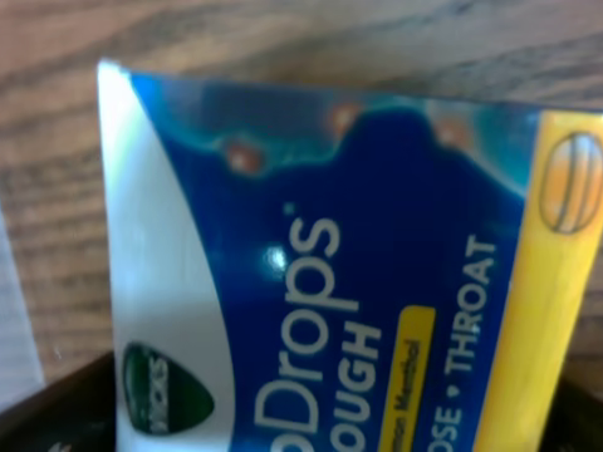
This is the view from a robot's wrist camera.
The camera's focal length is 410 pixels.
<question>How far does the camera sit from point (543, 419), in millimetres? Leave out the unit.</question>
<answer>62</answer>
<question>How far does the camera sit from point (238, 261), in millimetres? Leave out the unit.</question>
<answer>63</answer>
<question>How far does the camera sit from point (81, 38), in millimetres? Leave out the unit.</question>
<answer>101</answer>
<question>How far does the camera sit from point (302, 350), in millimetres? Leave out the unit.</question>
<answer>64</answer>
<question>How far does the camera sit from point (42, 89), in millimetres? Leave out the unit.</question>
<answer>106</answer>
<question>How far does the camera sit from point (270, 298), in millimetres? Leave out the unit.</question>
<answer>63</answer>
